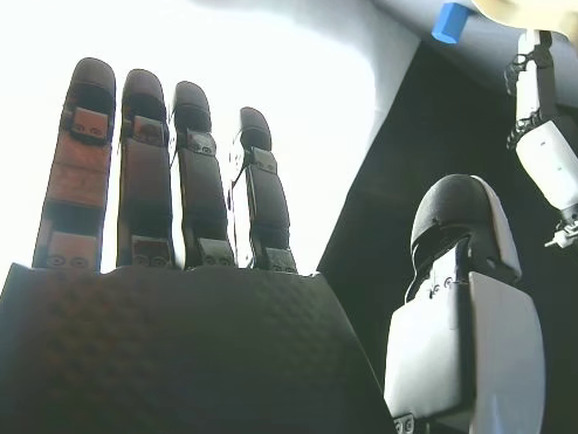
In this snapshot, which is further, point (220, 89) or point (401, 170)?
point (401, 170)

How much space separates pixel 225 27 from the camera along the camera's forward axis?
0.436 metres

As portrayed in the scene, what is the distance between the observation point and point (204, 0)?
418 mm

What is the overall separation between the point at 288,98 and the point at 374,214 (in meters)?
0.242

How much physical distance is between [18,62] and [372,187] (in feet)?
1.587

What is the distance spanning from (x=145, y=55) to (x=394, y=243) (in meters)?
0.475

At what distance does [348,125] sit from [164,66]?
0.878 feet

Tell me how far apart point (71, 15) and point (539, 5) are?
1.465 feet

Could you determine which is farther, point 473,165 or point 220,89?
point 473,165

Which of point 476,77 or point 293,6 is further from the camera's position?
point 476,77

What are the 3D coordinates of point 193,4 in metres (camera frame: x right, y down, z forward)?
(-0.104, -0.232, 0.413)

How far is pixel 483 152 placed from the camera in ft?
2.276

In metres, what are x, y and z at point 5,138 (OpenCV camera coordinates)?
(-0.282, -0.079, 0.356)

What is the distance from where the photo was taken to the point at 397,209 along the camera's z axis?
0.645 m

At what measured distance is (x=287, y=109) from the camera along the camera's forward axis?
0.502 meters

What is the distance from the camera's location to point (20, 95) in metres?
0.355

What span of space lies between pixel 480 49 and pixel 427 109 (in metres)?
0.116

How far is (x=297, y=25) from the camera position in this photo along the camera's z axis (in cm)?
48.4

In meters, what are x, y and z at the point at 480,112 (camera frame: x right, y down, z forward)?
(0.347, -0.189, 0.697)

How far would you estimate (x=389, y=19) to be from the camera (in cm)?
55.9

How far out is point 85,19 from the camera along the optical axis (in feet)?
1.202
